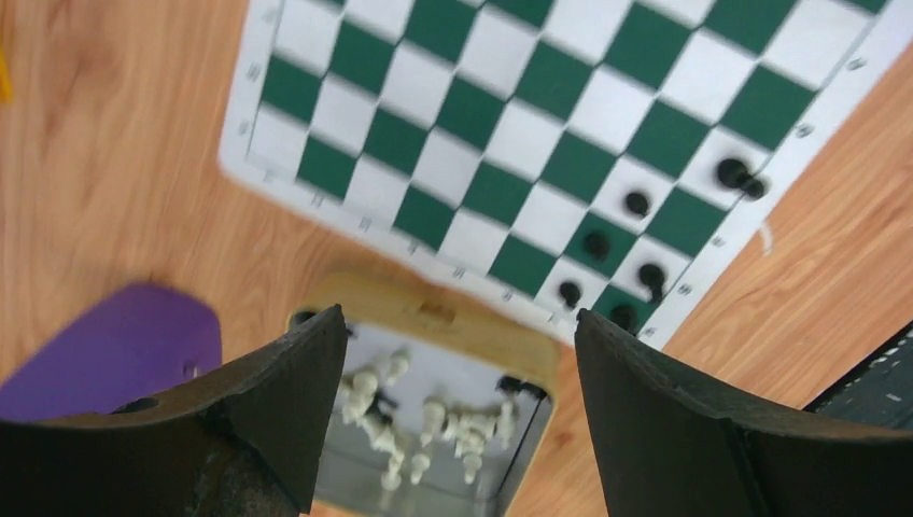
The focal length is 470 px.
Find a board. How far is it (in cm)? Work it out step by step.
Location: (546, 144)
Edge pixels: (227, 174), (799, 174)
Apparent size = 799 - 227 = 572 px
Real size ~ 36.4 cm
Distance = focal length * real size / apparent size = 470 * 36.4 / 572 = 29.9 cm
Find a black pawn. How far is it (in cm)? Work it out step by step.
Location: (651, 275)
Edge pixels: (651, 263), (651, 303)
Apparent size = 303 - 263 = 40 px
Real size ~ 2.6 cm
Distance = focal length * real size / apparent size = 470 * 2.6 / 40 = 30.6 cm
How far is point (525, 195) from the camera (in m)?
0.295
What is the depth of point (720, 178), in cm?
26.7
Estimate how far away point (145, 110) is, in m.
0.321
